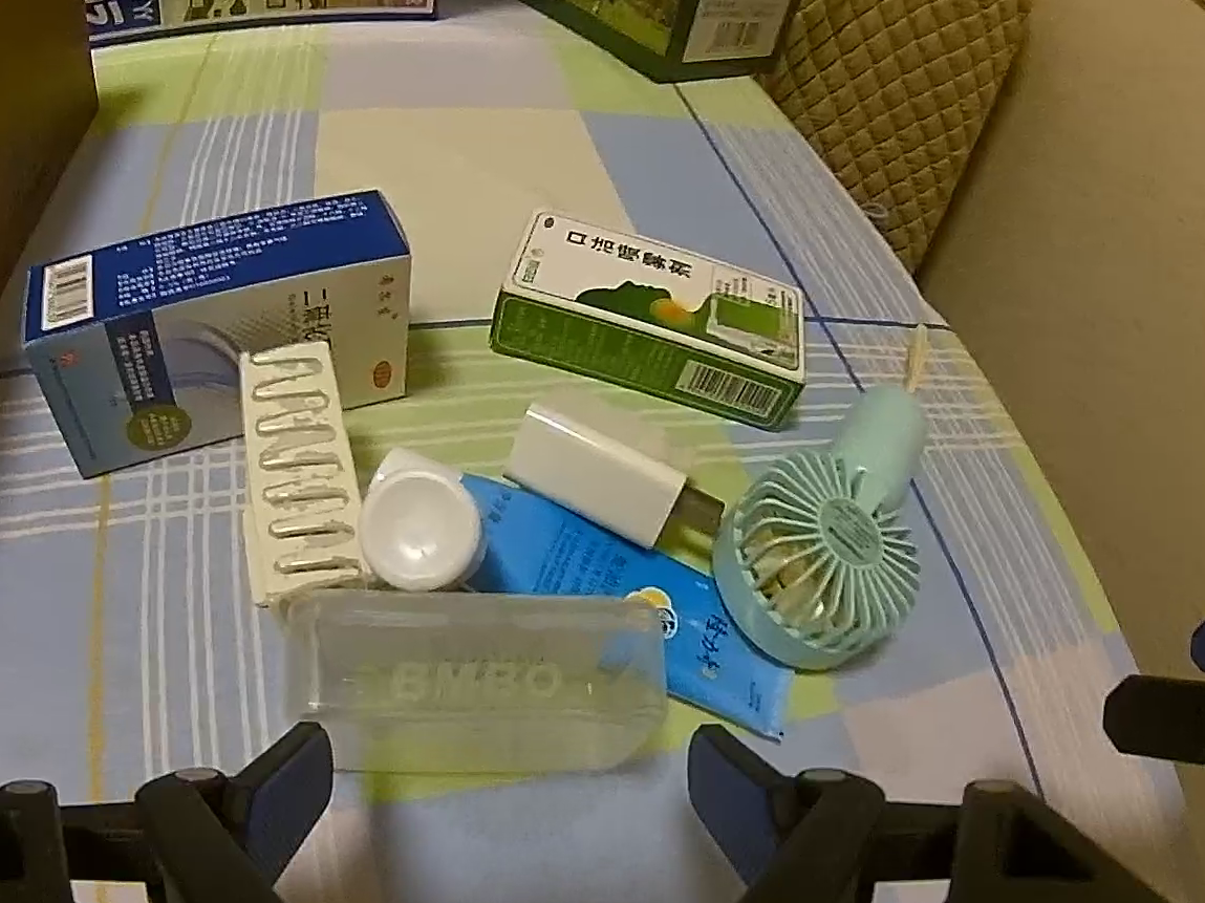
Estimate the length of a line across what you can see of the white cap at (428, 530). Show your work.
Physical span ≈ 2.9 cm
Edges: (363, 503), (482, 553)
Span in pixels = √((482 − 363)² + (553 − 503)²) = 129 px
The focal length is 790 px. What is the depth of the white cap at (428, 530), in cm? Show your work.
Depth = focal length × physical span ÷ span in pixels = 790 × 2.9 ÷ 129 = 17.8 cm
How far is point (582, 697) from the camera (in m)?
0.158
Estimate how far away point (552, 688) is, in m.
0.158
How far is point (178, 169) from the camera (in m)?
0.329
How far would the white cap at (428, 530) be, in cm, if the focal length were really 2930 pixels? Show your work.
Depth = focal length × physical span ÷ span in pixels = 2930 × 2.9 ÷ 129 = 65.9 cm
